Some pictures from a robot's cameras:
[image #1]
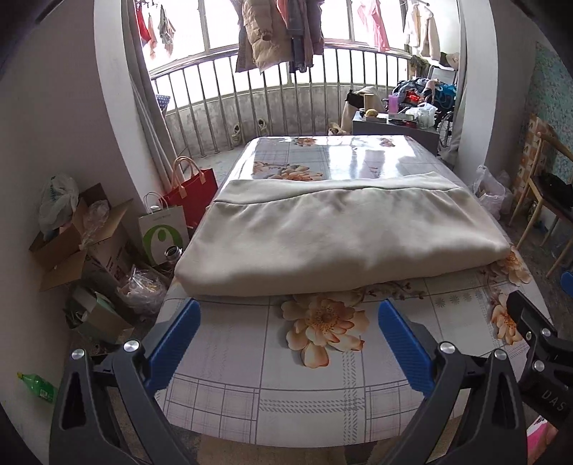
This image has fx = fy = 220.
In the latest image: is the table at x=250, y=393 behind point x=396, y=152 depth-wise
no
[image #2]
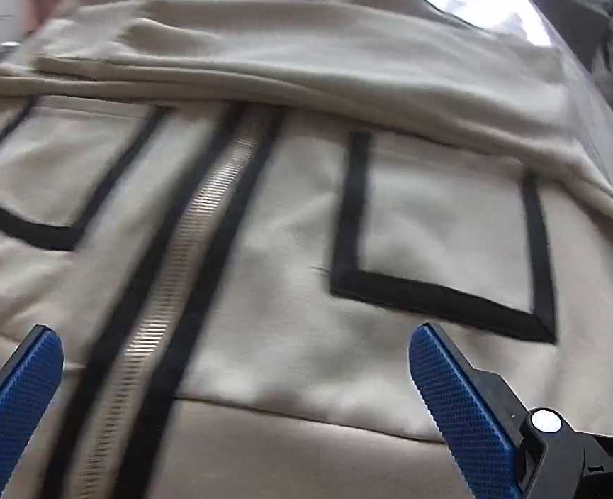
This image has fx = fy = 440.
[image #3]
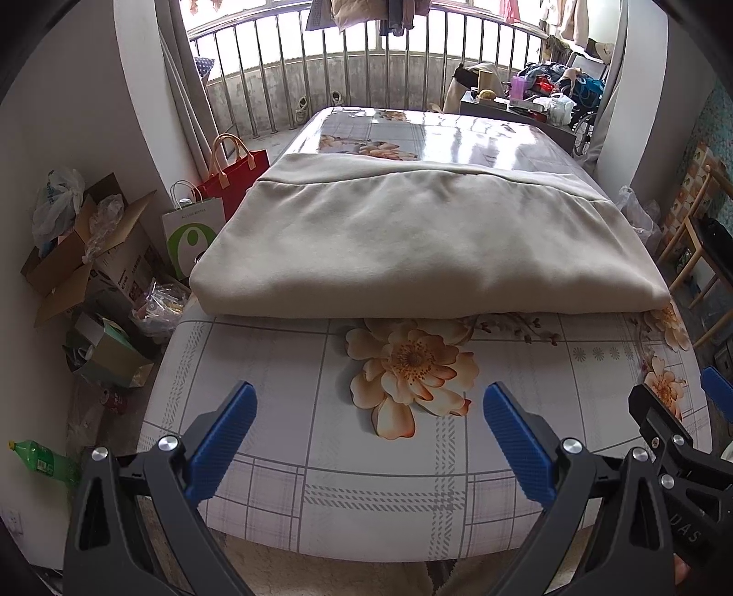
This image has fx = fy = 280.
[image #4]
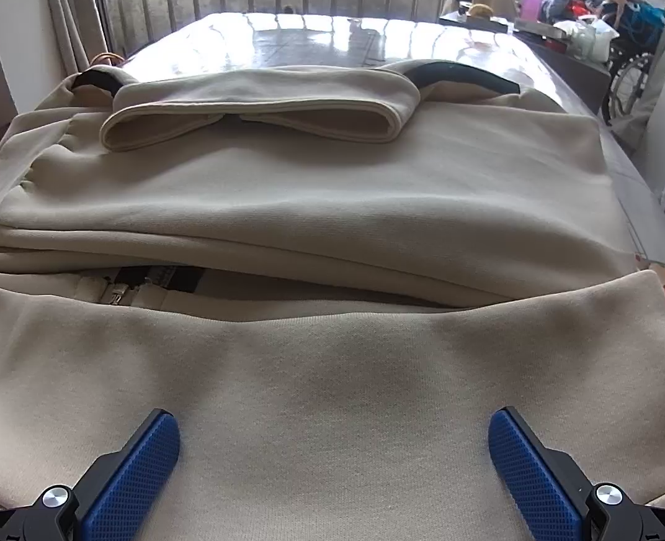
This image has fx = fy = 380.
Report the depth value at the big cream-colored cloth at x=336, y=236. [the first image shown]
0.264 m
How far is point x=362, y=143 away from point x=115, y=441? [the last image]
0.166 m
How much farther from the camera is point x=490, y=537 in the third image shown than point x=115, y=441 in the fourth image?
0.022 m
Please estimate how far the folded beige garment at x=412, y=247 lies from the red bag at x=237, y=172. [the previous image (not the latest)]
1.020 m
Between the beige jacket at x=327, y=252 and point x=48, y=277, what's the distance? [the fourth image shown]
0.130 m
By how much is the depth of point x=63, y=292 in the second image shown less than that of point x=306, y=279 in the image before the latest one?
0.047 m
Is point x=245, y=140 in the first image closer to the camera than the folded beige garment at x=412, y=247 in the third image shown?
no
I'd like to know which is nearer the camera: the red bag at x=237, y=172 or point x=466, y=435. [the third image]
point x=466, y=435
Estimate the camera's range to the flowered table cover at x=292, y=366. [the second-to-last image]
0.191 m
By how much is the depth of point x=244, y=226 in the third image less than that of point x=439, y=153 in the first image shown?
1.153 m
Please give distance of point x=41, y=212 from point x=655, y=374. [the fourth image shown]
0.274 m
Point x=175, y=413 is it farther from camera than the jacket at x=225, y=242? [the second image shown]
no
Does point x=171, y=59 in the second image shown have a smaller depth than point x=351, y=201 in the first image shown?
yes
